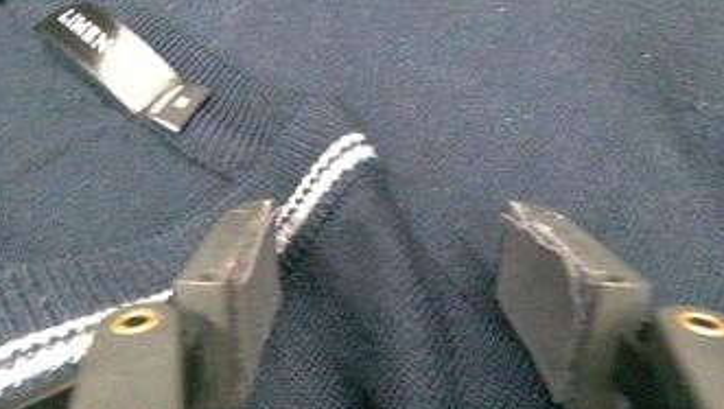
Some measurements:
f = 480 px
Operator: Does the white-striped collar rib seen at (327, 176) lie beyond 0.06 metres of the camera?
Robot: yep
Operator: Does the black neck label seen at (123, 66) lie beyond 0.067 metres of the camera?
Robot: yep
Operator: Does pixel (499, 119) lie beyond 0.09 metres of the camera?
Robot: yep
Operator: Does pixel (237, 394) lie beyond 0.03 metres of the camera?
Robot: yep
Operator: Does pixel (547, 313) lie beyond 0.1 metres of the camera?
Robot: nope
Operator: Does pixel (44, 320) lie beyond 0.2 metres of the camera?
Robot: nope
